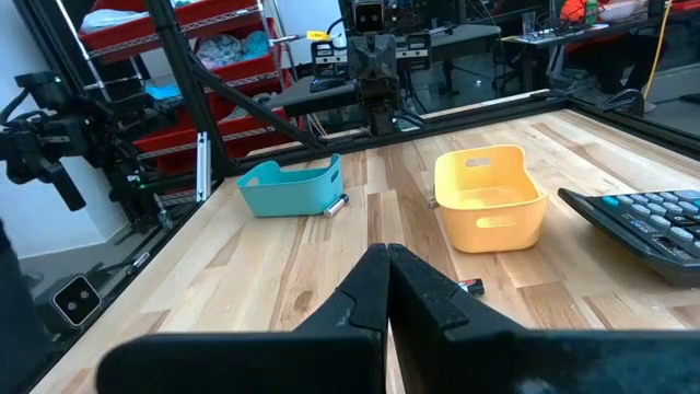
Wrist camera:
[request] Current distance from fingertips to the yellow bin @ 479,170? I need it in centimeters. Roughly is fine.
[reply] Around 38 cm
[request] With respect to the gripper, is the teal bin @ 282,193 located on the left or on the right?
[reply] Left
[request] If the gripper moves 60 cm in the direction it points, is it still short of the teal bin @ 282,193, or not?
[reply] No
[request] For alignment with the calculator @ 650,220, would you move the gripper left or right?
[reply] Right
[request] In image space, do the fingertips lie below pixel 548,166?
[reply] Yes
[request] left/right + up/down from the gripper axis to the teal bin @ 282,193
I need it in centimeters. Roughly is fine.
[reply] Left: 12 cm, down: 12 cm
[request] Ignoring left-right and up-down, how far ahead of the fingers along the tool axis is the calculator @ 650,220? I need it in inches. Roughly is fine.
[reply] Around 7 in
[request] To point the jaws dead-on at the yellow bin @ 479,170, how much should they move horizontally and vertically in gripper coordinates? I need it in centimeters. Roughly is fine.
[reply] Right: 15 cm, down: 7 cm
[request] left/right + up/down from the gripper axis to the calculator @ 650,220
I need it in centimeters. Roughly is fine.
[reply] Right: 24 cm, down: 7 cm
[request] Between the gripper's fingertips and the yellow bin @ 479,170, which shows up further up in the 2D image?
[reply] The yellow bin @ 479,170
